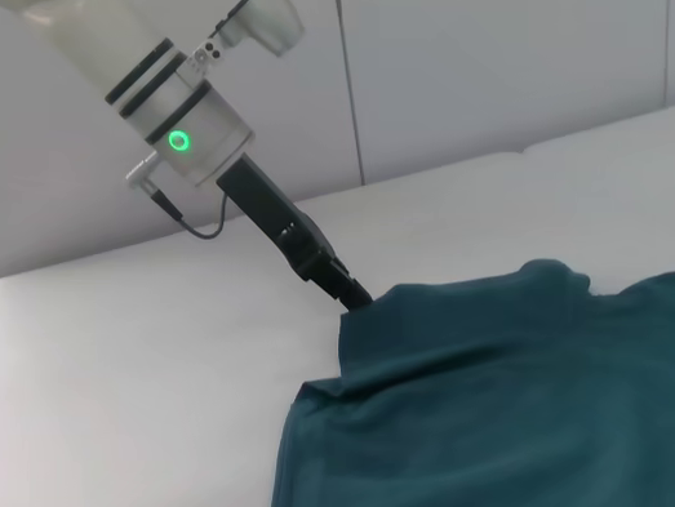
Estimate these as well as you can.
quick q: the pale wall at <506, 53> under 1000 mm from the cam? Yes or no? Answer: Yes
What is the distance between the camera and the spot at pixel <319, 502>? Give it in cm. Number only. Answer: 41.8
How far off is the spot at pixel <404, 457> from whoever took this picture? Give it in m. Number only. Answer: 0.442
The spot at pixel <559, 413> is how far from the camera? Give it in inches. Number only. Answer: 17.9
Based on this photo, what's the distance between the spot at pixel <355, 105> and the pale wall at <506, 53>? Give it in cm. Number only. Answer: 17.5
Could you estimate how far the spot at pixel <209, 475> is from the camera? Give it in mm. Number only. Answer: 462
